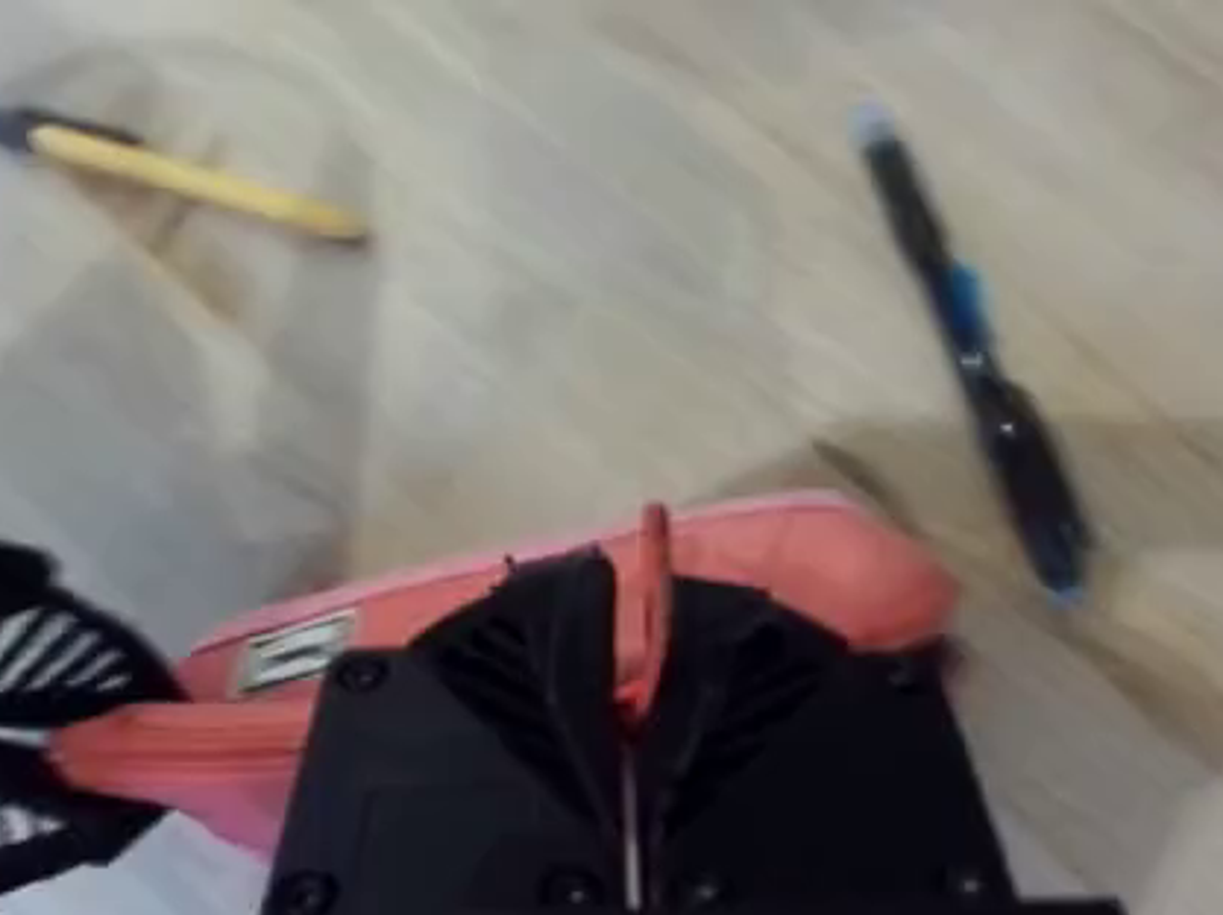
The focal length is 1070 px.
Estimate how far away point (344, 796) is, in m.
0.13
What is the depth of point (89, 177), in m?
0.35
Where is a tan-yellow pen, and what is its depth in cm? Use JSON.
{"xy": [30, 130], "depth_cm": 34.3}
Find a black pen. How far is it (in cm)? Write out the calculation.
Position in the image: (1013, 438)
Endpoints: (878, 110), (1080, 597)
Span in the image = √((1080 − 878)² + (597 − 110)²) = 527 px
Physical span ≈ 14.4 cm
Distance = focal length × physical span ÷ span in the image = 1070 × 14.4 ÷ 527 = 29.2 cm
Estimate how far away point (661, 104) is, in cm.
31.0
